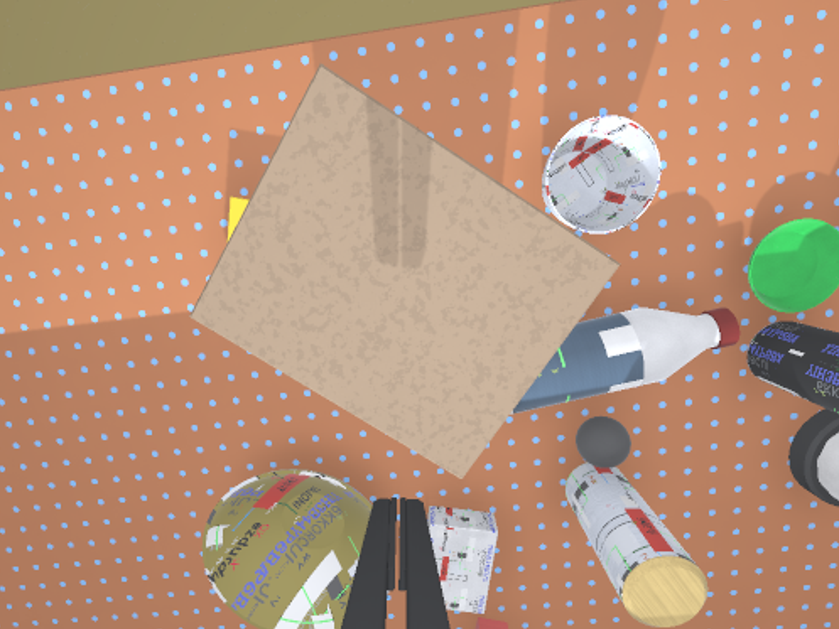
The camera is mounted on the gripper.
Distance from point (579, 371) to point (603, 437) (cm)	7.1
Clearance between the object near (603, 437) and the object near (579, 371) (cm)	2.7
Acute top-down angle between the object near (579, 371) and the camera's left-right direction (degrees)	14
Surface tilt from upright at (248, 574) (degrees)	43
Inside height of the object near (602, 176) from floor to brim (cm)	5.9
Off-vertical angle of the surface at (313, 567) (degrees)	51
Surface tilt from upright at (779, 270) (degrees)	90
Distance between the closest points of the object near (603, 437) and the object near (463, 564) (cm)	9.7
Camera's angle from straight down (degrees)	10
